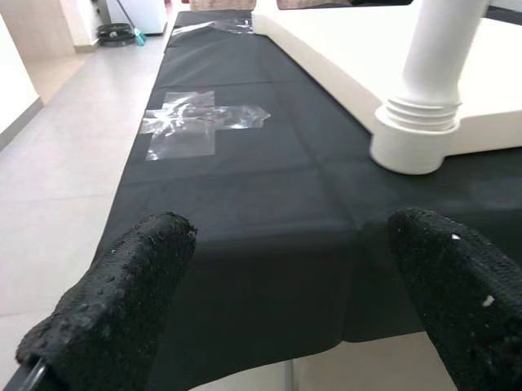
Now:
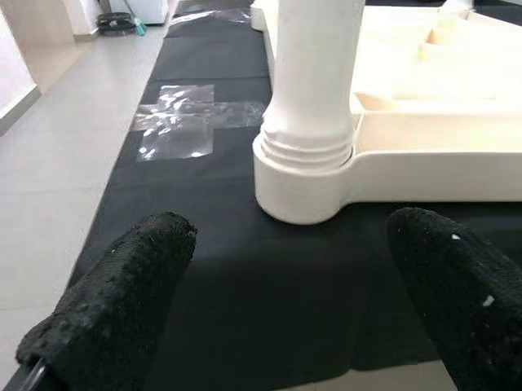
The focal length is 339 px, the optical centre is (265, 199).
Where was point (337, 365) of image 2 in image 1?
[331, 339]
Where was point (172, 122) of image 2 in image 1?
[177, 125]
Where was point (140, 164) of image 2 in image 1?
[149, 162]
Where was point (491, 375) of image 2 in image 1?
on the gripper
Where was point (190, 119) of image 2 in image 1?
[193, 122]
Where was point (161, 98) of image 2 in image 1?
[165, 103]
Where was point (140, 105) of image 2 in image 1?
[146, 110]
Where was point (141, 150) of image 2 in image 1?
[150, 150]
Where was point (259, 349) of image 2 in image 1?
[260, 324]
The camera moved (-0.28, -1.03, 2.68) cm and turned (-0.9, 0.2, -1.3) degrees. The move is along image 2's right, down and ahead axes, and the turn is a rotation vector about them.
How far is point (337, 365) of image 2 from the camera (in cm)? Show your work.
Match in image 1: (331, 339)
Lens distortion: small
Corrected for the turn = (331, 339) rotated by (0.9, -0.2, 1.3) degrees = (326, 334)
Shift in y = 334 - 365 = -31 px
Pixels from centre = 334 - 199 = 135 px
Depth = (focal length * move down - pixels from centre * move ahead) / shift = (339 * (-1.03) - 135 * 2.68) / (-31) = (-349.17 - 361.8) / (-31) = -710.97 / (-31) = 22.9 cm
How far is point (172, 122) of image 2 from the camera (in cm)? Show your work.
Match in image 1: (177, 125)
Lens distortion: small
Corrected for the turn = (177, 125) rotated by (0.9, -0.2, 1.3) degrees = (177, 117)
Shift in x = 177 - 172 = 5 px, too small to triangulate
Depth by eye ~ 30.2 cm
